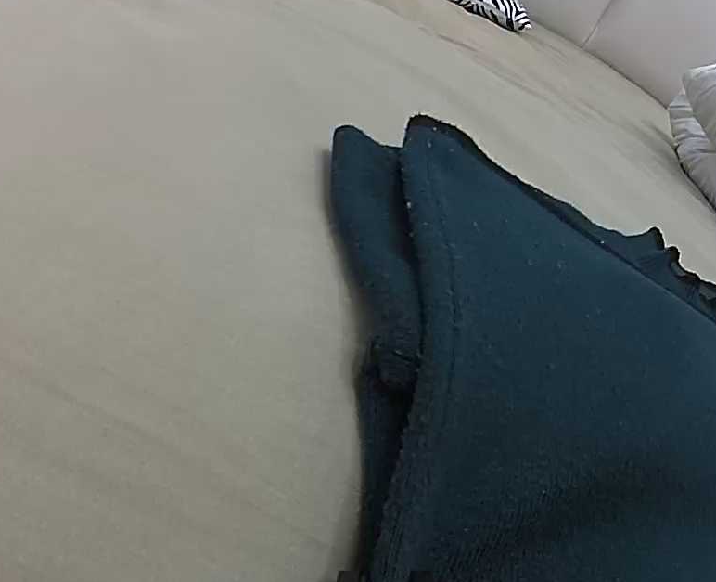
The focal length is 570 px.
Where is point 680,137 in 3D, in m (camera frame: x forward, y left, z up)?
(0.972, -0.615, 0.339)

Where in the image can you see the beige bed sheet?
[2, 355]

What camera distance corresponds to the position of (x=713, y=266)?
1.490 feet

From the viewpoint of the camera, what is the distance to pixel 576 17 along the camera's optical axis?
146.7 centimetres

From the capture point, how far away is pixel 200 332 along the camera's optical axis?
14.0cm

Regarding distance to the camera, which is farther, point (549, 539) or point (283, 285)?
point (283, 285)

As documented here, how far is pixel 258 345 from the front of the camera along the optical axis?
0.475 feet

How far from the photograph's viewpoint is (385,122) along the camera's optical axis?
311 mm

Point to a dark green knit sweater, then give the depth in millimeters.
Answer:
[607, 448], 156 millimeters

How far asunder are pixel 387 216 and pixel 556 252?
7.8cm

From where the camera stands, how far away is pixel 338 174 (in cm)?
22.8

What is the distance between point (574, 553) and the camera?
127mm

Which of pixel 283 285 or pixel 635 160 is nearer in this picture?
pixel 283 285

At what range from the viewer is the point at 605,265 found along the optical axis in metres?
0.25

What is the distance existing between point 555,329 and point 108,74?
0.22 metres

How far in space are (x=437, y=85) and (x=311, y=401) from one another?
13.88 inches

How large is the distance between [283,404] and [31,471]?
0.199ft

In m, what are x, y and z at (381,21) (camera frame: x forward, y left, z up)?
(0.552, -0.022, 0.286)

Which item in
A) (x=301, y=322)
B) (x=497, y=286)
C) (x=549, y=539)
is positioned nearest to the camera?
(x=549, y=539)
